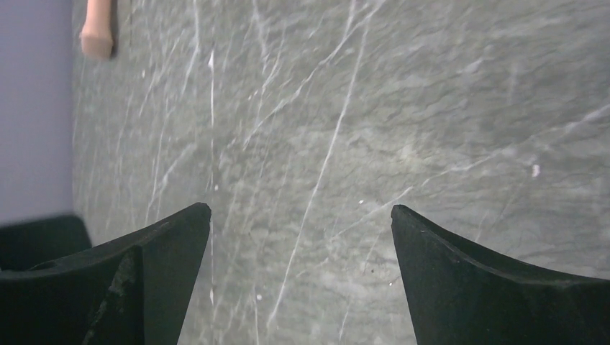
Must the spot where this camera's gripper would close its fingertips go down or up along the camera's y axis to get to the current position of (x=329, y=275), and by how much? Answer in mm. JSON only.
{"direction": "down", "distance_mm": 81}

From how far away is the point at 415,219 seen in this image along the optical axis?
0.118m

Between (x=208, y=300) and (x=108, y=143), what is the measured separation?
37.3 cm

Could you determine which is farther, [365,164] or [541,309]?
[365,164]

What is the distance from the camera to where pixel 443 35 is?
23.6 cm

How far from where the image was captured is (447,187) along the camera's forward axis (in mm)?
235

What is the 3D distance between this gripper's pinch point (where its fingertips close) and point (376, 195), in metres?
0.135

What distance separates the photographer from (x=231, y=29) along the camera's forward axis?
37.6cm

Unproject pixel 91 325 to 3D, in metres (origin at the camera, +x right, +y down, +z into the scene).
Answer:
(-0.051, 0.036, 0.071)

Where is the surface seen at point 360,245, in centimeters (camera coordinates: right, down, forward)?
(4.5, 6.6, 27.7)

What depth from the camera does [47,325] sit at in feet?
0.199

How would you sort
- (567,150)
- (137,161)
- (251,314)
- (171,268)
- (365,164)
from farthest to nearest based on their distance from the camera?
(137,161)
(251,314)
(365,164)
(567,150)
(171,268)

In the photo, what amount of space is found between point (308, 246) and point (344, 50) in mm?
190

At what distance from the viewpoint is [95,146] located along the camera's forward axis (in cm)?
61.9

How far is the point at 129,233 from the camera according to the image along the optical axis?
0.535 meters

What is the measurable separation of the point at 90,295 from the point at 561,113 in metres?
0.252

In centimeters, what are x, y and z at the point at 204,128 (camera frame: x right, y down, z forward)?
(-13.9, -5.6, 40.8)

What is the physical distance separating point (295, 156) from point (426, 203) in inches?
5.38

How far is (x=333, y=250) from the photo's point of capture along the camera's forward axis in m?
0.294

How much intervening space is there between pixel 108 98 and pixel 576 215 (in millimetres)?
690

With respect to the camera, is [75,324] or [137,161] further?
[137,161]

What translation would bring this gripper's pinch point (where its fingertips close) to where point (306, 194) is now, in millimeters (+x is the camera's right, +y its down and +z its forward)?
(2, 5, 163)

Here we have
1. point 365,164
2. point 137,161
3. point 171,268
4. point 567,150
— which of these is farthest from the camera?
point 137,161

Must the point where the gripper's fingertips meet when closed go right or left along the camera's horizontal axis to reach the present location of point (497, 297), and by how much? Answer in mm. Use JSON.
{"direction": "right", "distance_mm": 44}

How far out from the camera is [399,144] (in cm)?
25.6

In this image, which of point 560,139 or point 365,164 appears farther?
point 365,164

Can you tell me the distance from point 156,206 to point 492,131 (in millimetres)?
459
